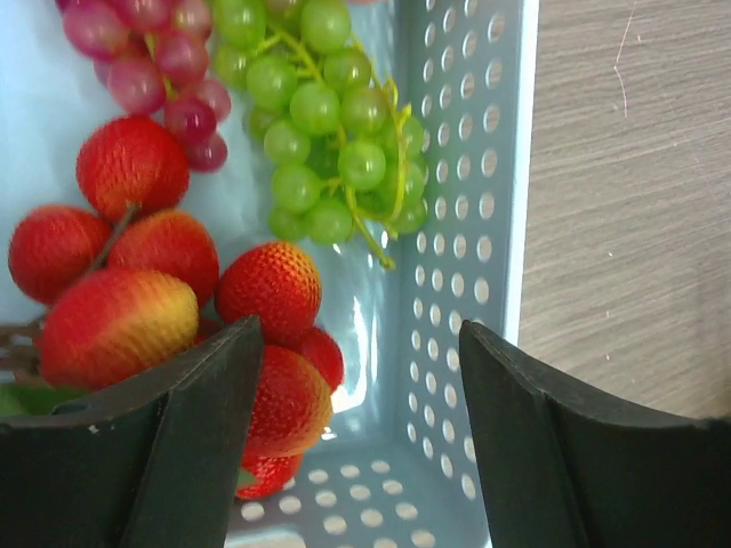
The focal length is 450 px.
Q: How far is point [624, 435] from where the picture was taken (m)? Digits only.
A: 0.054
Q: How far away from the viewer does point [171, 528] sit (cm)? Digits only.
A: 8.1
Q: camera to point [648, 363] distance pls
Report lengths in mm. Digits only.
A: 283
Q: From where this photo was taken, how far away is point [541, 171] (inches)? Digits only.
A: 9.5
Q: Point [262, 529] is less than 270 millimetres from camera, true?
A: yes
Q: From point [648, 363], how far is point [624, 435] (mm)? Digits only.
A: 275
